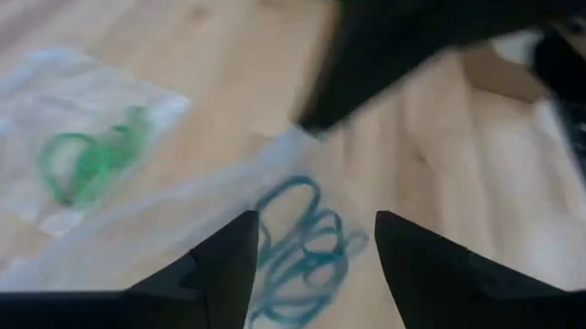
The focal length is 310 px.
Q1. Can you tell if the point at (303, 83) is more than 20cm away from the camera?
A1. Yes.

